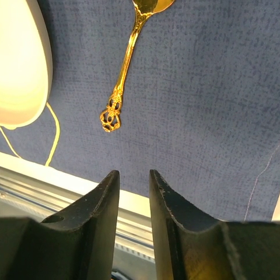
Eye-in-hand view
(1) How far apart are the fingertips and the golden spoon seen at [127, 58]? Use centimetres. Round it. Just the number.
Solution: 8
